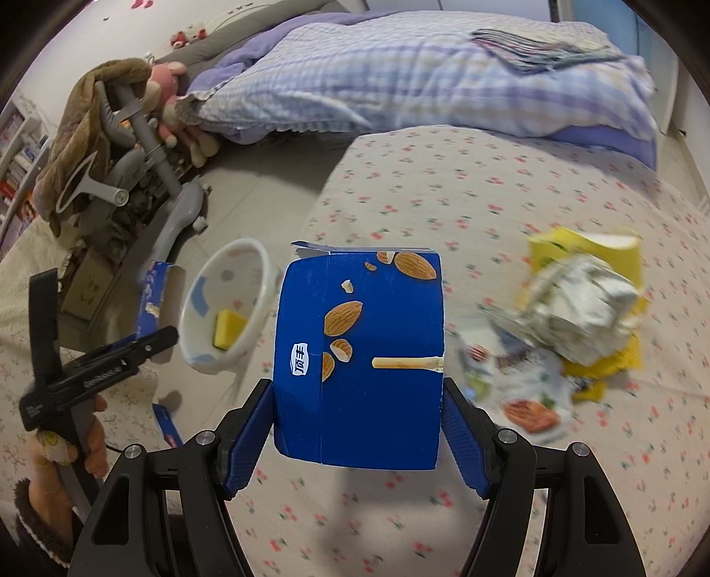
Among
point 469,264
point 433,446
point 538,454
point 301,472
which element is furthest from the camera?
point 469,264

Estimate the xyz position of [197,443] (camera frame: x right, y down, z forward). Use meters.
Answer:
(-0.050, 0.041, 0.068)

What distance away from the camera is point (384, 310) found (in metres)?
0.110

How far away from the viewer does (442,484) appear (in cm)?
16.4

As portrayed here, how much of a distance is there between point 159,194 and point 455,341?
68.29 inches

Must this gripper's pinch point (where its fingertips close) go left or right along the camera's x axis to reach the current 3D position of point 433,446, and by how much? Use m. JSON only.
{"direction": "right", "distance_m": 0.029}

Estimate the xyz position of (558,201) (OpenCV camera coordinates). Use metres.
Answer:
(0.222, -0.123, 0.222)

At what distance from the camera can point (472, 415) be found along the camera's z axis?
0.085 metres

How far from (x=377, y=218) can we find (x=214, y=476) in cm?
27.4

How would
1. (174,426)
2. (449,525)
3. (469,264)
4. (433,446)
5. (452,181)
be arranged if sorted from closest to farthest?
(433,446), (449,525), (469,264), (452,181), (174,426)

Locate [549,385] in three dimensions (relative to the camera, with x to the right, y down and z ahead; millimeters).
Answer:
(130, 49, 148)

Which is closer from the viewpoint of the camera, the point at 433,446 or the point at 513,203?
the point at 433,446

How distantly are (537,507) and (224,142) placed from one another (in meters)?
1.805

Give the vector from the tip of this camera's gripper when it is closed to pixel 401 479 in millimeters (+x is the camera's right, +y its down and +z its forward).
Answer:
(32, 87, 45)

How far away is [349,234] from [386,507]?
262mm

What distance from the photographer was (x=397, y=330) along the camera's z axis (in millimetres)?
107

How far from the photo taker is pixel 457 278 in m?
0.227

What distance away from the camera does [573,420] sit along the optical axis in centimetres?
14.9

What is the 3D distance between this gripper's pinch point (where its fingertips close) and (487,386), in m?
0.091

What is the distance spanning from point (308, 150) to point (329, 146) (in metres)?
0.125

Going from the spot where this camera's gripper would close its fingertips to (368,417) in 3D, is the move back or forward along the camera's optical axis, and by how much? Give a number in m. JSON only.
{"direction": "back", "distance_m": 0.027}

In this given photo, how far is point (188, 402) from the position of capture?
655mm

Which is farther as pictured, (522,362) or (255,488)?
(255,488)

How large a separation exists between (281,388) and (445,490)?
14.6 cm

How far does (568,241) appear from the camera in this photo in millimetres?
145

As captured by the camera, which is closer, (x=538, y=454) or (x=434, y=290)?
(x=538, y=454)

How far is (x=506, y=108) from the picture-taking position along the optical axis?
24.2 cm
